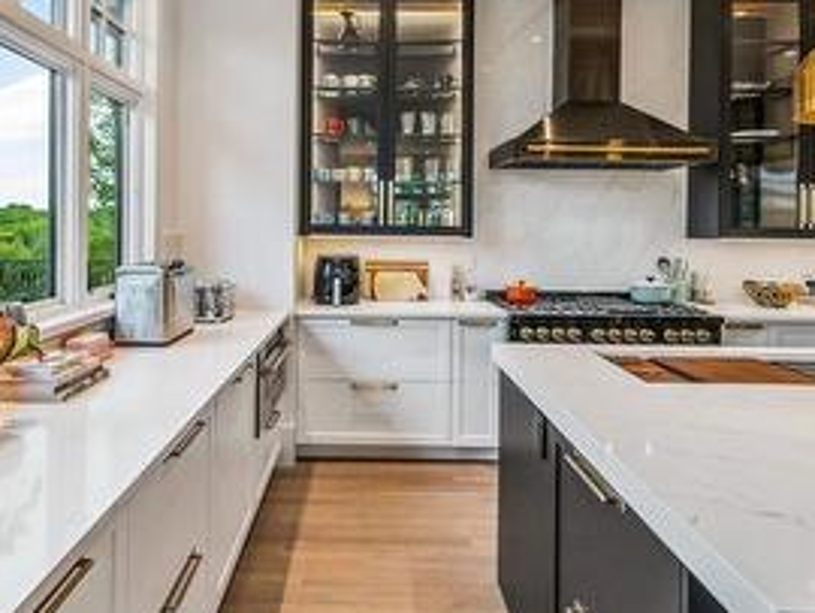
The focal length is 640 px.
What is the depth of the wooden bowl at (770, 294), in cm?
397.7
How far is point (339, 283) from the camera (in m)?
3.936
